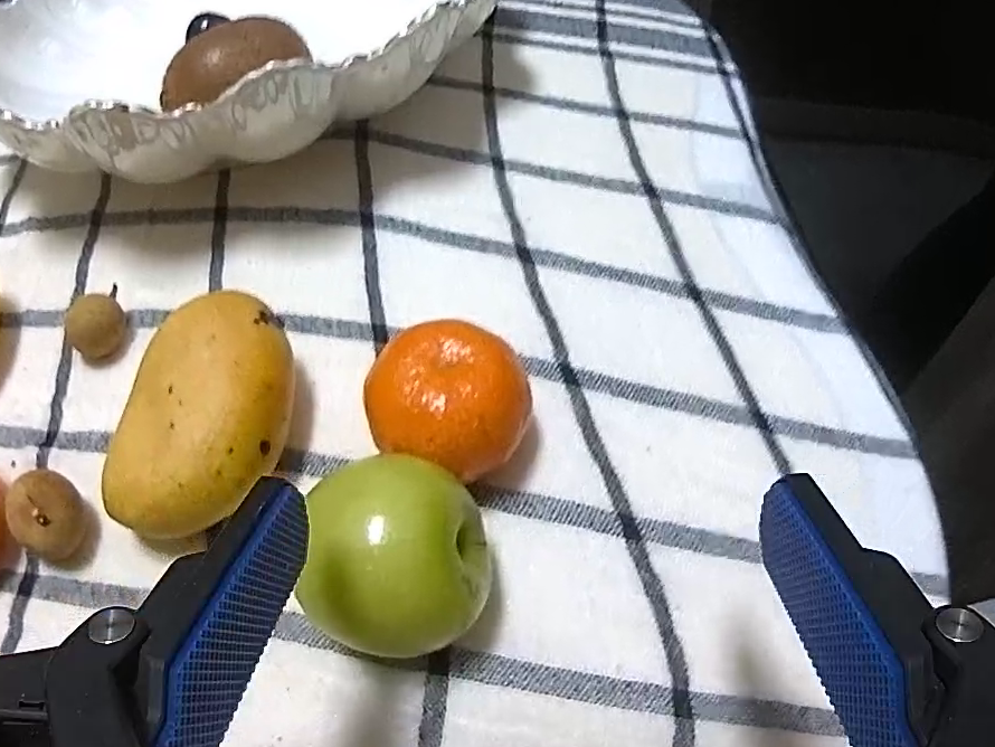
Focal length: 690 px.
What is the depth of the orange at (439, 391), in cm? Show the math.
True size ≈ 4.4 cm
Endpoints: (371, 367), (526, 423)
Size in pixels = sqrt((526 - 371)^2 + (423 - 367)^2) = 165 px
Depth = focal length * true size / size in pixels = 690 * 4.4 / 165 = 18.4 cm
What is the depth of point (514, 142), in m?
0.294
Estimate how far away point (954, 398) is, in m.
0.433
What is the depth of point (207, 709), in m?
0.067
